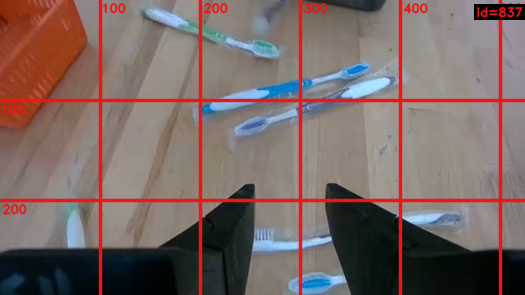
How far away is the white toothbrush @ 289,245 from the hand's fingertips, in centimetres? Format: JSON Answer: {"result_cm": 11.6}
